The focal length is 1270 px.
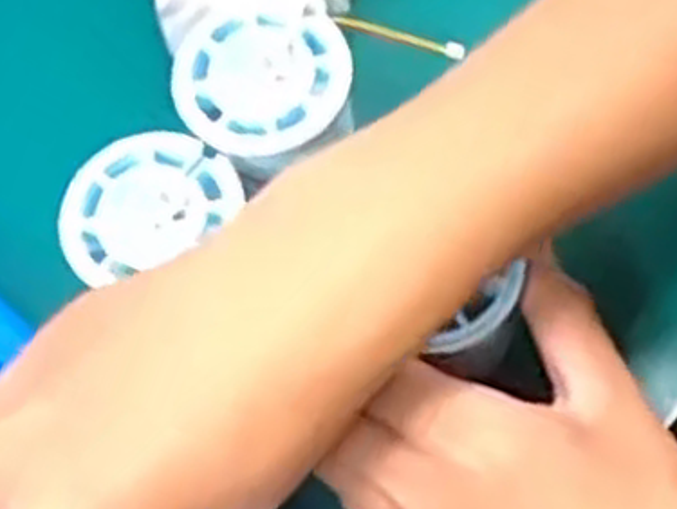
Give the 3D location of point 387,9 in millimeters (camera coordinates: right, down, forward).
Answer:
(17, -86, 456)

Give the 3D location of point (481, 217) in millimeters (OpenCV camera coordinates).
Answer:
(35, -9, 314)

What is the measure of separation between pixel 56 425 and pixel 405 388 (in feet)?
0.32

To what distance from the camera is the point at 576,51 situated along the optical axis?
0.32 metres

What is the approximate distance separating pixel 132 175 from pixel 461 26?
0.13 metres

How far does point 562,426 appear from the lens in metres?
0.34

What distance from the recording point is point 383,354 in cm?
31.7

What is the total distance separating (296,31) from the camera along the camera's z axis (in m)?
0.42

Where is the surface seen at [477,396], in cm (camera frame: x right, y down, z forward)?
(3.8, 3.9, 34.6)

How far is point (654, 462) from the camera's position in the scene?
0.35 metres

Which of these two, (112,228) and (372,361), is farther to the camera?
(112,228)

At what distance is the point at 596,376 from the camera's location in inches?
14.18

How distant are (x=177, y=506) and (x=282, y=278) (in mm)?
62

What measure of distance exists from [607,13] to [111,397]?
0.520 feet

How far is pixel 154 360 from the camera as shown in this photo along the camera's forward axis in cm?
31.9

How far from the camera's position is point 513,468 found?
0.34 meters

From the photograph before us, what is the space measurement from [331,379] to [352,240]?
0.115ft

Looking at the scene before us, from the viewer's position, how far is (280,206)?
0.32 m

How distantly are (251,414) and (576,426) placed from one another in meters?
0.09
